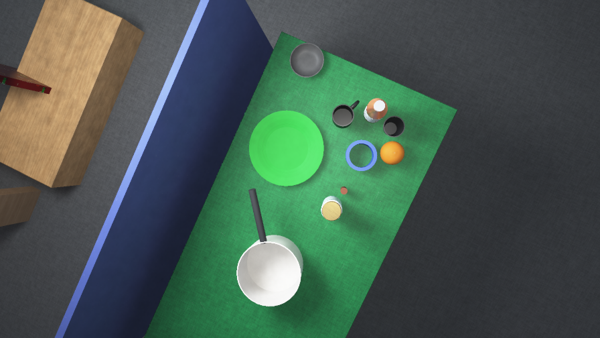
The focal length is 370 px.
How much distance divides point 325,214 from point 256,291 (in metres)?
0.364

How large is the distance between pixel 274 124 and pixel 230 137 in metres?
0.421

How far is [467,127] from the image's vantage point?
6.012 feet

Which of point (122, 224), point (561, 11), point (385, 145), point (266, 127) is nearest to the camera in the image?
point (122, 224)

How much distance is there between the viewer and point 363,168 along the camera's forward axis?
1.178m

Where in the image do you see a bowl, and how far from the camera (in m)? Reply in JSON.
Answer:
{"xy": [307, 60], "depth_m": 1.229}

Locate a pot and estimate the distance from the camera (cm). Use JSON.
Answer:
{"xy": [269, 265], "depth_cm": 126.0}

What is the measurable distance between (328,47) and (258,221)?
3.646 feet

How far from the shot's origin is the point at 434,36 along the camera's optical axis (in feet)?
6.021

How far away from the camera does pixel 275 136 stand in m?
1.246

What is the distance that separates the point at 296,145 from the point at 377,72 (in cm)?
84.4

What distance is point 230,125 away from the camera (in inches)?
60.23

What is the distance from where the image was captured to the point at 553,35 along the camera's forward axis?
5.851 feet

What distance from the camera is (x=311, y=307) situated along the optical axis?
1.254 metres

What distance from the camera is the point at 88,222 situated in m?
2.034

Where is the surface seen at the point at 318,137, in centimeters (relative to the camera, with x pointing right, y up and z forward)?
(6.0, 10.4, 122.0)

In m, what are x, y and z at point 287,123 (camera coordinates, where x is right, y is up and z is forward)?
(-0.041, 0.152, 1.236)

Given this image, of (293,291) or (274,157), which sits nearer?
(293,291)

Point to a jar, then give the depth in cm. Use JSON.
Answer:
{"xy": [331, 208], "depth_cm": 109.5}

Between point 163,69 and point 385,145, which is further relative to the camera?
point 163,69
